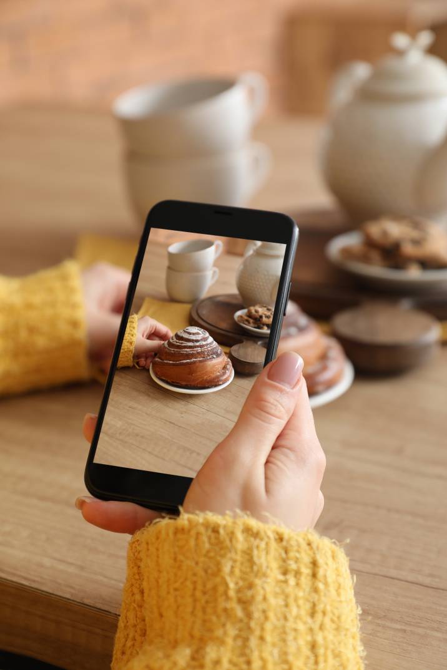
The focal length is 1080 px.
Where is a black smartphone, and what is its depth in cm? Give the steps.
Position in the image: (198, 347)
Edge pixels: (130, 500), (240, 208)
Span in pixels = sqrt((240 - 130)**2 + (500 - 208)**2) = 312 px
Actual span ~ 15.2 cm
Depth = focal length * actual span / span in pixels = 1080 * 15.2 / 312 = 52.6 cm
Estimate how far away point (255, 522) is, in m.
0.475
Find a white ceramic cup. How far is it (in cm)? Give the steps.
Position in the image: (191, 115)
Edge pixels: (121, 125), (265, 104)
Span in pixels = sqrt((265 - 121)**2 + (125 - 104)**2) = 146 px
Actual span ~ 11.2 cm
Depth = focal length * actual span / span in pixels = 1080 * 11.2 / 146 = 82.8 cm
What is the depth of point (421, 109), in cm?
78.5
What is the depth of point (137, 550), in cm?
49.0
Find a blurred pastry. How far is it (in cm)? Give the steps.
Position in the image: (312, 350)
Edge pixels: (288, 306), (334, 385)
Span in pixels = sqrt((334 - 288)**2 + (385 - 306)**2) = 91 px
Actual span ~ 5.6 cm
Depth = focal length * actual span / span in pixels = 1080 * 5.6 / 91 = 66.5 cm
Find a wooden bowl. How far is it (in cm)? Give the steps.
Position in the image: (386, 337)
Edge pixels: (332, 332), (438, 341)
Span in pixels = sqrt((438 - 332)**2 + (341 - 332)**2) = 106 px
Actual span ~ 6.7 cm
Depth = focal length * actual span / span in pixels = 1080 * 6.7 / 106 = 68.3 cm
